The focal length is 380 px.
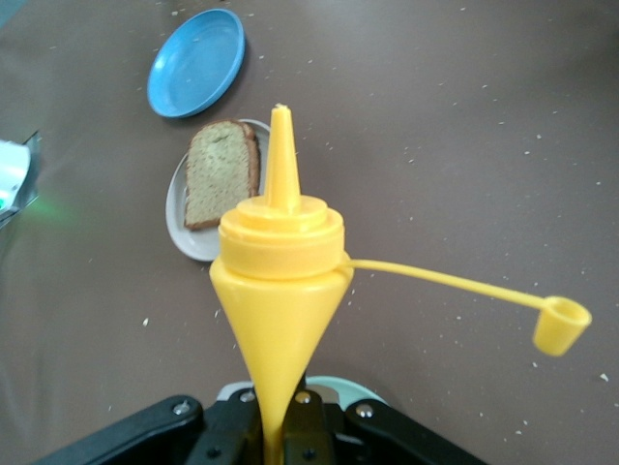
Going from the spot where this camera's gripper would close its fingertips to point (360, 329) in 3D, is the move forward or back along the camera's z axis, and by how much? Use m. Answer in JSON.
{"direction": "forward", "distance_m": 0.218}

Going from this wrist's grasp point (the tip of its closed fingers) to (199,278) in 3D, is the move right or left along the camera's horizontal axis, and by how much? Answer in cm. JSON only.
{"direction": "left", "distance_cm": 13.9}

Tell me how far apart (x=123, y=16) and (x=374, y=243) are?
0.797 meters

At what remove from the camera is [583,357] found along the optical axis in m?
0.294

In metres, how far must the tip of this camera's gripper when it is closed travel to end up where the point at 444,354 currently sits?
0.226

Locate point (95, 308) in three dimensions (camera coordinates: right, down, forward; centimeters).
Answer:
(-33.8, 11.6, 57.9)

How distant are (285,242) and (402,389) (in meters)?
0.299

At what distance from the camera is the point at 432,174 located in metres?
0.394

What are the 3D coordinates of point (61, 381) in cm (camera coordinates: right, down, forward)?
(-38.3, 22.4, 56.7)

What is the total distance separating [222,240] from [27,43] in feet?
4.259

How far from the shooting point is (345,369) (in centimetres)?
37.6

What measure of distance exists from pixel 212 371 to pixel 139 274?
20.2 cm

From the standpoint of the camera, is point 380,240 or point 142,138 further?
point 142,138

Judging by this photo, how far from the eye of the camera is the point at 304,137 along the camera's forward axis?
48.7cm

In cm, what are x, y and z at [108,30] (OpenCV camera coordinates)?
(-45.2, -45.3, 82.5)

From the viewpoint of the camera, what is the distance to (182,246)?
49.8 centimetres

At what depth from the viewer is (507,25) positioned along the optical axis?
0.403m

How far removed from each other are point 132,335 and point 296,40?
485mm

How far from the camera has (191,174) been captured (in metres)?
0.519

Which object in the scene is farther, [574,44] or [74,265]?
[74,265]

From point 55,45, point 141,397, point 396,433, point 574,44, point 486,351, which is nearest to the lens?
point 396,433

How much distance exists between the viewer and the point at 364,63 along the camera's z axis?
1.564ft

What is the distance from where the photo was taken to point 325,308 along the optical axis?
0.347 feet

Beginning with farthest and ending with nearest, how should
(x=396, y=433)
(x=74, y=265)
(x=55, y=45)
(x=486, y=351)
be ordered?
(x=55, y=45) → (x=74, y=265) → (x=486, y=351) → (x=396, y=433)

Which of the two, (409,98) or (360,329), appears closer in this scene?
(360,329)

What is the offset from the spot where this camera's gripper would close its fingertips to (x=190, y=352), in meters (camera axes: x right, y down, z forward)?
(-0.144, 0.090, 0.309)

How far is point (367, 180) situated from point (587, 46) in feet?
0.809
